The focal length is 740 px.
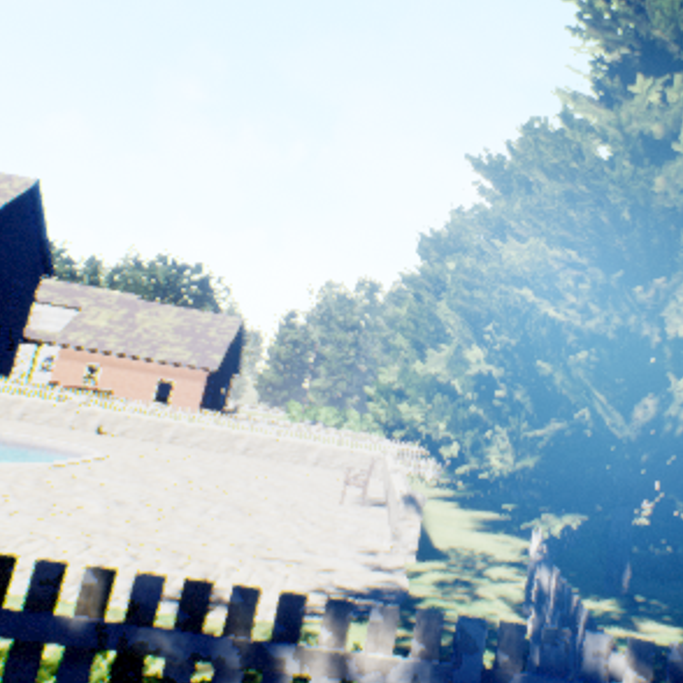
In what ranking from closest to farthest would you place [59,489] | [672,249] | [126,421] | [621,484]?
[672,249], [621,484], [59,489], [126,421]

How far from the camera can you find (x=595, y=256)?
41.8 feet

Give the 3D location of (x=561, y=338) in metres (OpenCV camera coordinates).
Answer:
(3.72, -0.07, 12.13)

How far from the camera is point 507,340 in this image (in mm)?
13089

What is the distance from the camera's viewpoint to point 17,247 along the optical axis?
4450cm

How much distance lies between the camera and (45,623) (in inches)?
142

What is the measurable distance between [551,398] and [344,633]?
9.31m

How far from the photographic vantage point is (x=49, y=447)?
2351cm

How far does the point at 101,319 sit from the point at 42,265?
12.9 m

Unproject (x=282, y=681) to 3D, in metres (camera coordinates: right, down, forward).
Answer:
(-0.20, 1.44, 3.59)

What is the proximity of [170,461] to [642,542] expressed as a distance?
14.3 m

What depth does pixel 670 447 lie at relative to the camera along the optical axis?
481 inches

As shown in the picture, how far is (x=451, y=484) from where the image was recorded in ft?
102

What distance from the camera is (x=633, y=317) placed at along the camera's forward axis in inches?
444

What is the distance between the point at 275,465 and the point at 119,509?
12493 millimetres

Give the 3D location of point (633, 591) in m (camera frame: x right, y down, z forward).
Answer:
(5.12, 4.29, 12.90)

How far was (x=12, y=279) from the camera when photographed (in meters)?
45.0

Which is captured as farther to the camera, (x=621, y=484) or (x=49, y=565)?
(x=621, y=484)

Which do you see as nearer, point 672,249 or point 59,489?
point 672,249

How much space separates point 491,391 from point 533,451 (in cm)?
140

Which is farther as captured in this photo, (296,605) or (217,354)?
(217,354)

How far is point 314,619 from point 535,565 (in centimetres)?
323

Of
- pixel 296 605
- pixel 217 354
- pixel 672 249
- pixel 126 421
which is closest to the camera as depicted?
pixel 296 605
